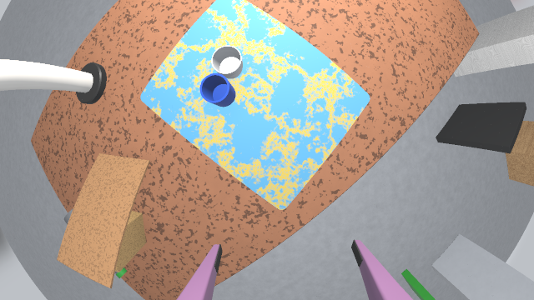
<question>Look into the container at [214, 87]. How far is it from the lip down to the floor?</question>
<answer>65 millimetres</answer>
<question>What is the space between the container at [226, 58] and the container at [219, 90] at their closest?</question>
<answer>5 millimetres</answer>
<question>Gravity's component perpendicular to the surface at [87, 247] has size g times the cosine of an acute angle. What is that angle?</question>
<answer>46 degrees</answer>
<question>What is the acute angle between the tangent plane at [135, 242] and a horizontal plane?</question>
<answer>90 degrees</answer>
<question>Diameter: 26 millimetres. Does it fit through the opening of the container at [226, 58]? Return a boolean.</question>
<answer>True</answer>
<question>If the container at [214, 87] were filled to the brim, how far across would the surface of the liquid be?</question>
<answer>36 millimetres</answer>
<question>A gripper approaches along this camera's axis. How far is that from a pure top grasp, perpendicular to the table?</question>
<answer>7 degrees</answer>
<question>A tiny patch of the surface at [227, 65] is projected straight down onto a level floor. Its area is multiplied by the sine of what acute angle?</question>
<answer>90 degrees</answer>
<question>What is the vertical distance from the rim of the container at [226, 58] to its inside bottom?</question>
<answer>45 millimetres</answer>
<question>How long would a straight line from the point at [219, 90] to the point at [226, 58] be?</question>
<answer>57 millimetres</answer>
